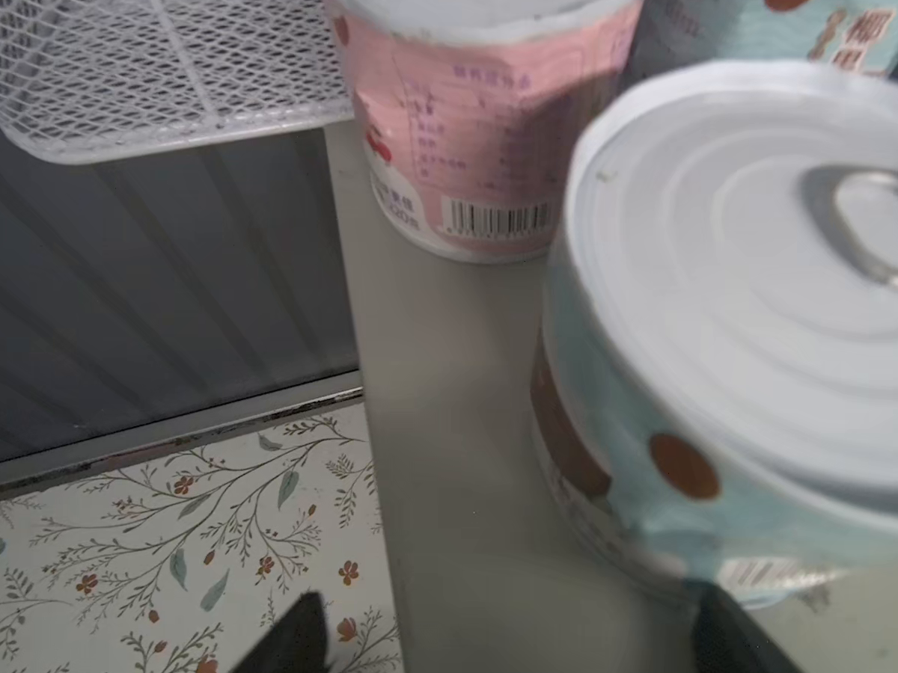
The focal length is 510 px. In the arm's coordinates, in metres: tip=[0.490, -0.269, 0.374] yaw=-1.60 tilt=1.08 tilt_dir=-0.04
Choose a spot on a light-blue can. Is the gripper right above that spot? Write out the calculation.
Light-blue can: at (802, 348)
Where the gripper would land: (505, 627)
Gap right in the picture ~ 0.035 m
Gap up in the picture ~ 0.022 m
Picture right, in the arm's axes = (cos(yaw), sin(yaw)) = (cos(-1.60), sin(-1.60)) = (-0.029, -1.000)
Picture up, in the arm's axes = (-sin(yaw), cos(yaw)) = (1.000, -0.029)
Move = gap right * picture right + gap up * picture up = 0.035 * (-0.029, -1.000) + 0.022 * (1.000, -0.029) = (0.021, -0.036) m
Target = tip + move = (0.490, -0.269) + (0.021, -0.036) = (0.511, -0.305) m
Distance to move = sqrt(0.021**2 + (-0.036)**2) = 0.042 m
Lined up (within 0.02 m)? 0.042 >= 0.02, so no
